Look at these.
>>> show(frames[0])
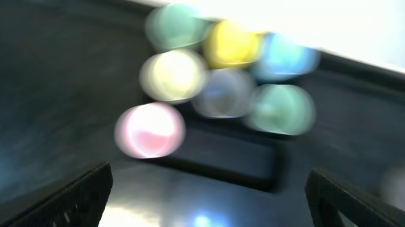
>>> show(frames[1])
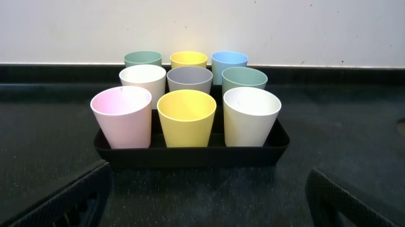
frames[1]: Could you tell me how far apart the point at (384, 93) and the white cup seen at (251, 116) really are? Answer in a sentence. In the real scene, the point at (384, 93) and the white cup seen at (251, 116) are separated by 47.1 centimeters, point to point.
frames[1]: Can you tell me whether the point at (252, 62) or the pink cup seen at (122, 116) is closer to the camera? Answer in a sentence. Of the two, the point at (252, 62) and the pink cup seen at (122, 116), the one nearest the camera is the pink cup seen at (122, 116).
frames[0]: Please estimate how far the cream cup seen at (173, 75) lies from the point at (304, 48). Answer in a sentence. The segment joining the cream cup seen at (173, 75) and the point at (304, 48) has a length of 21.3 centimeters.
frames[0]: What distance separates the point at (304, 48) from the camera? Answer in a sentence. The point at (304, 48) has a depth from the camera of 32.4 centimeters.
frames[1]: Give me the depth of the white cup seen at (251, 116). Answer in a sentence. The photo places the white cup seen at (251, 116) at a depth of 24.7 centimeters.
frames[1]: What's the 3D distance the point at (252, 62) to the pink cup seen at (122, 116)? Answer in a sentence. Measured in 3D, the distance from the point at (252, 62) to the pink cup seen at (122, 116) is 33.9 centimeters.
